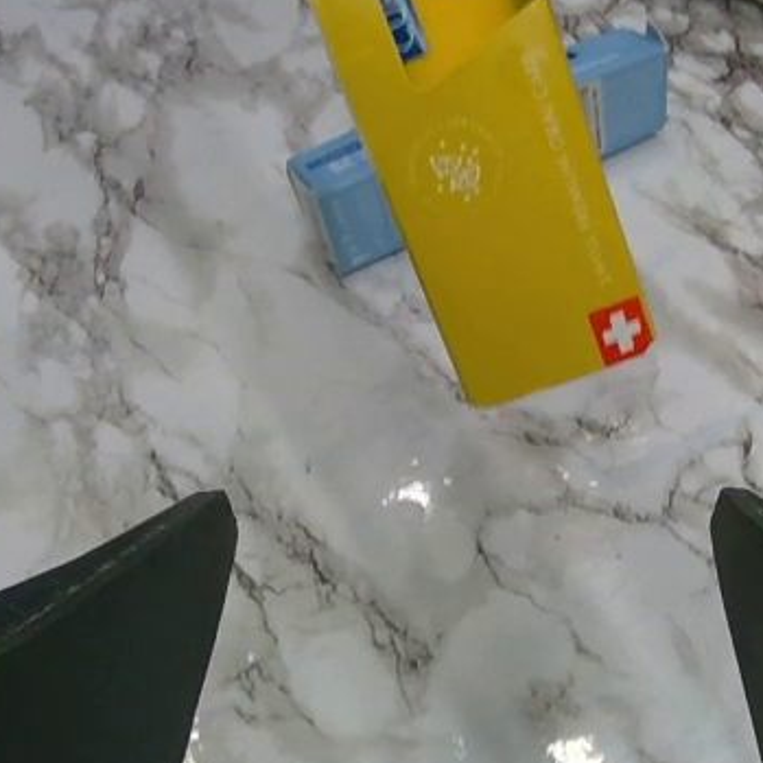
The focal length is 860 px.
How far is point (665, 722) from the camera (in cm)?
23.8
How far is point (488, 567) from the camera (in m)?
0.267
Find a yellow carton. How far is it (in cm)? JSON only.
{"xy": [486, 154], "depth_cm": 14.5}
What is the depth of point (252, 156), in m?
0.392
